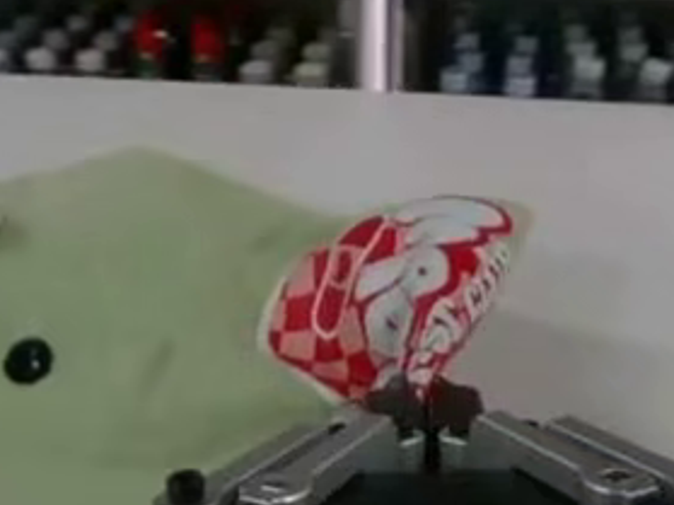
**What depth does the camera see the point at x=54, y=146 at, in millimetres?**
Approx. 405 millimetres.

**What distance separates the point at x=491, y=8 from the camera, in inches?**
Approx. 45.4 inches.

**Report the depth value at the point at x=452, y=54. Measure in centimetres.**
Approx. 107.7 centimetres.

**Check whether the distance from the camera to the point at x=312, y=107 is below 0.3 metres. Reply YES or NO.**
NO.

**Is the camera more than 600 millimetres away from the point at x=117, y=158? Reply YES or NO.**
NO.

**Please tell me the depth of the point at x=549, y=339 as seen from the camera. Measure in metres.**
Approx. 0.280 metres.

